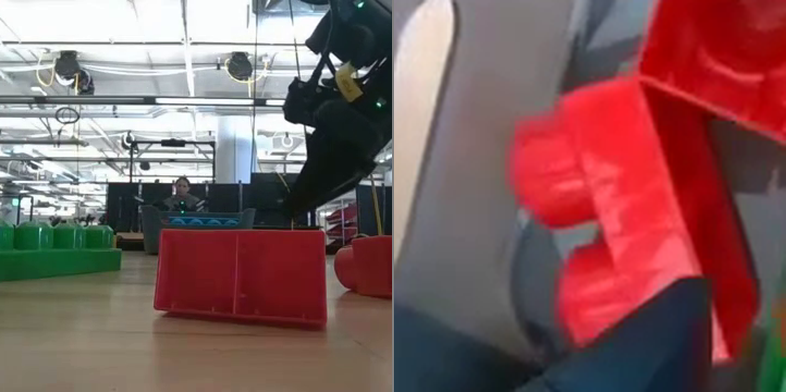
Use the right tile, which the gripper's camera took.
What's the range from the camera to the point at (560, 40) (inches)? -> 7.9 inches.
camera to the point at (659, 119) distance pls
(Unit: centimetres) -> 16.1 centimetres.
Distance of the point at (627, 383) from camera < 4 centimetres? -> No.
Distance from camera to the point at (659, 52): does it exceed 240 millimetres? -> No.
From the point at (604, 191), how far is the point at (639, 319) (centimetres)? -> 7.4 centimetres.
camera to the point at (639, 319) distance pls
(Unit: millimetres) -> 90 millimetres.
